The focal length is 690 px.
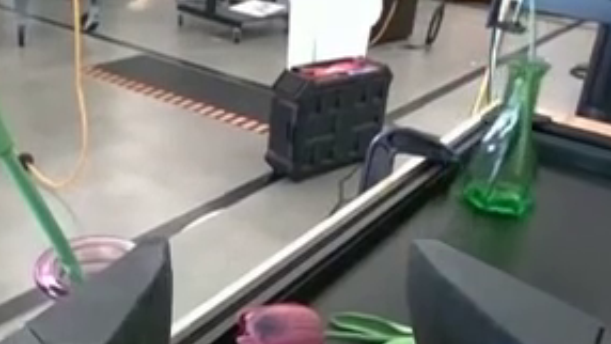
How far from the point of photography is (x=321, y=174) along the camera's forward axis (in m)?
2.596

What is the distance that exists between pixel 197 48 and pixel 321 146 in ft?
5.687

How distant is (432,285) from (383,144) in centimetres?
56.7

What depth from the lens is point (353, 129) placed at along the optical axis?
261.2cm

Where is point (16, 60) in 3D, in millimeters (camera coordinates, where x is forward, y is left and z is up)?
(3446, 1510, 579)

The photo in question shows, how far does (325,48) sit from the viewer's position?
10.466ft

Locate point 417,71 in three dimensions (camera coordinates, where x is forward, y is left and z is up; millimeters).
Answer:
(4042, -630, 579)

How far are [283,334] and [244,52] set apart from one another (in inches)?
148.01

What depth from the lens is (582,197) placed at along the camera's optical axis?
64.6cm

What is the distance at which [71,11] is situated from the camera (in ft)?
14.629

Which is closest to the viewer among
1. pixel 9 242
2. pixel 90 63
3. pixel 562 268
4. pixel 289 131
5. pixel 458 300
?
pixel 458 300

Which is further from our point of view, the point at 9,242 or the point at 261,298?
the point at 9,242

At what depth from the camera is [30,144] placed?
2.579 meters

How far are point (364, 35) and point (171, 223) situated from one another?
4.573 ft

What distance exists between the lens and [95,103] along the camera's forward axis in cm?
304.0

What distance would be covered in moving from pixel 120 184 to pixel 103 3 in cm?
285.3

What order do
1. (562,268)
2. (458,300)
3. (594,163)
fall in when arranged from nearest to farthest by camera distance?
(458,300), (562,268), (594,163)

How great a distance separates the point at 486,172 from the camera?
1.979ft

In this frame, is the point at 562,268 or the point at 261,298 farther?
the point at 562,268

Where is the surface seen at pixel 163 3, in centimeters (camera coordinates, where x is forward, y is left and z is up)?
(493.9, 104.4, 123.5)

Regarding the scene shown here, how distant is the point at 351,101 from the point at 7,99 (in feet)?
5.120

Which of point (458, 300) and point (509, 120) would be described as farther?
point (509, 120)

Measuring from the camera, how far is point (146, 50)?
12.781 feet
